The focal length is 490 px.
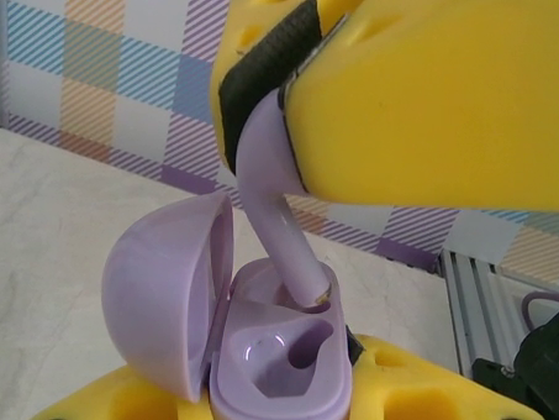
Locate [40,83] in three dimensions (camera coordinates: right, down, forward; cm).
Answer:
(-36.6, -19.3, 72.6)

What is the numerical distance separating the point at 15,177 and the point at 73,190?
2.89 inches

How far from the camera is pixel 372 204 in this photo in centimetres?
5.9

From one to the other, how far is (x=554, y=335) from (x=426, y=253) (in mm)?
354

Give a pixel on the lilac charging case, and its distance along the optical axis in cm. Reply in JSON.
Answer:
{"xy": [275, 381], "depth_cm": 7.3}

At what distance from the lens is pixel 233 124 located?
0.066 meters

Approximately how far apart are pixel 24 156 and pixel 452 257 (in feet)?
2.013

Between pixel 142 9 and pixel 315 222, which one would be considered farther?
pixel 315 222

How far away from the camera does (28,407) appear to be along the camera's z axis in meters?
0.370

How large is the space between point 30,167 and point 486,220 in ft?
2.054

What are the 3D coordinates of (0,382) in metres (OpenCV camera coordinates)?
(-0.216, 0.133, 0.380)

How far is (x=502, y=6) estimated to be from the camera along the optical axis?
4.8 centimetres

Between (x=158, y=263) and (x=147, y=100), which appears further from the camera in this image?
(x=147, y=100)

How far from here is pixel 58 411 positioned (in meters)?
0.066

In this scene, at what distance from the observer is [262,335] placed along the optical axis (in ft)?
0.247

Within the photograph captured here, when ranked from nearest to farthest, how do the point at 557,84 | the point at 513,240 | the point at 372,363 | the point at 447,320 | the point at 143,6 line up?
the point at 557,84
the point at 372,363
the point at 447,320
the point at 143,6
the point at 513,240

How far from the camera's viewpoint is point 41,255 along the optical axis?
1.651 feet

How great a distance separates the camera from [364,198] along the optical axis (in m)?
0.059

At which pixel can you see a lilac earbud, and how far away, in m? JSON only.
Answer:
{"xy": [270, 197], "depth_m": 0.068}
